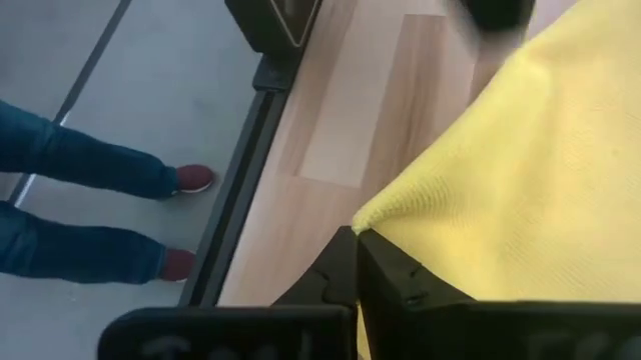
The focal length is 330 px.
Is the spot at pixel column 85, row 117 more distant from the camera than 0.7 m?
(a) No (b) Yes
b
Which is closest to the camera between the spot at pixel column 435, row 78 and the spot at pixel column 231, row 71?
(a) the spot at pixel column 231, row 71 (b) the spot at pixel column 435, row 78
b
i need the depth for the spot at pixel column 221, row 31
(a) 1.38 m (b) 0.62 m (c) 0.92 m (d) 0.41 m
a
